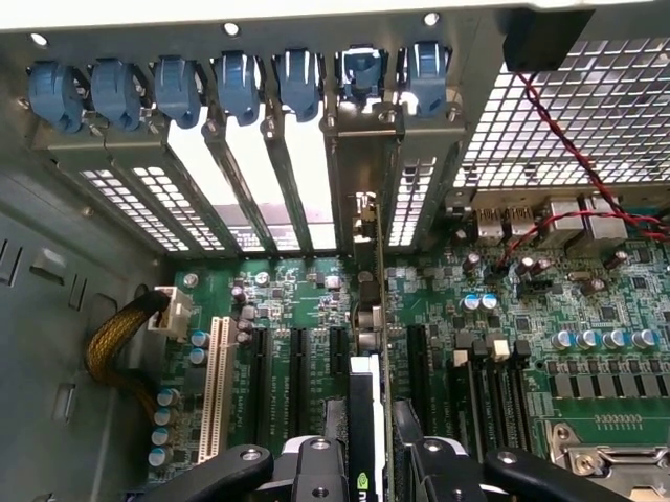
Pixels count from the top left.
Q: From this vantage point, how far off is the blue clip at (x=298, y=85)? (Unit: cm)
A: 12.8 cm
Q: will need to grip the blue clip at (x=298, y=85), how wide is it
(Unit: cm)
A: 1.3 cm
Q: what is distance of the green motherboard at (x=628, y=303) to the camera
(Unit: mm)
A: 220 mm
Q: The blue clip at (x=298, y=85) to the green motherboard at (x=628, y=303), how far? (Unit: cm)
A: 20.9 cm
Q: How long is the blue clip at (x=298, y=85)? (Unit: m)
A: 0.022 m
